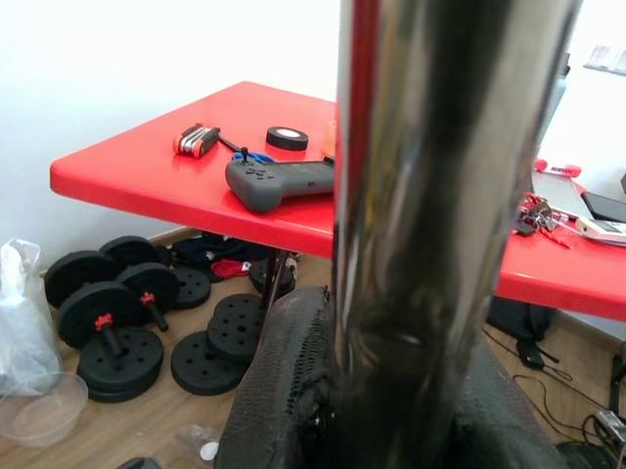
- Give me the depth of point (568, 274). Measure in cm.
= 46.8
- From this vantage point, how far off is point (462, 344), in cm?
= 6.0
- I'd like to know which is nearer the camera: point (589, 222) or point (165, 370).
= point (589, 222)
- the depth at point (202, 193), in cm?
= 45.4
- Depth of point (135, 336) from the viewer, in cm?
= 107.3
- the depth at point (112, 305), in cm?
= 105.4
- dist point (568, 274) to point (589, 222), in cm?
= 20.2
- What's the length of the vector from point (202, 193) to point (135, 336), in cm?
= 78.5
